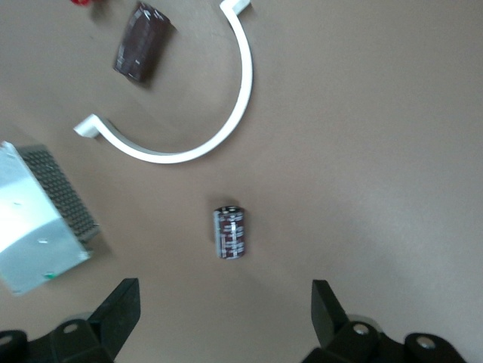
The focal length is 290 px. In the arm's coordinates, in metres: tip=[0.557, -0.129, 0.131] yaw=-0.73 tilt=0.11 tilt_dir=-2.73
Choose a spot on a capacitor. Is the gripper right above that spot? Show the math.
Capacitor: at (229, 218)
Where the gripper would land: (239, 224)
Gap right in the picture ≈ -0.010 m
Gap up in the picture ≈ 0.007 m
Picture right, in the arm's axes = (cos(yaw), sin(yaw)) = (cos(-0.73), sin(-0.73)) = (0.745, -0.667)
Picture up, in the arm's axes = (-sin(yaw), cos(yaw)) = (0.667, 0.745)
Move = gap right * picture right + gap up * picture up = -0.010 * (0.745, -0.667) + 0.007 * (0.667, 0.745) = (-0.003, 0.012) m
Target = tip + move = (0.557, -0.129) + (-0.003, 0.012) = (0.554, -0.117) m
Length of the move = sqrt((-0.003)^2 + 0.012^2) = 0.012 m
Lined up (within 0.02 m)? 0.012 < 0.02, so yes
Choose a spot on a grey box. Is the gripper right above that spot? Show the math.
Grey box: at (47, 226)
Where the gripper would land: (239, 224)
Gap right in the picture ≈ -0.185 m
Gap up in the picture ≈ 0.002 m
Picture right, in the arm's axes = (cos(yaw), sin(yaw)) = (cos(-0.73), sin(-0.73)) = (0.745, -0.667)
Picture up, in the arm's axes = (-sin(yaw), cos(yaw)) = (0.667, 0.745)
Move = gap right * picture right + gap up * picture up = -0.185 * (0.745, -0.667) + 0.002 * (0.667, 0.745) = (-0.136, 0.125) m
Target = tip + move = (0.557, -0.129) + (-0.136, 0.125) = (0.421, -0.004) m
Length of the move = sqrt((-0.136)^2 + 0.125^2) = 0.185 m
Lined up (within 0.02 m)? 0.185 >= 0.02, so no
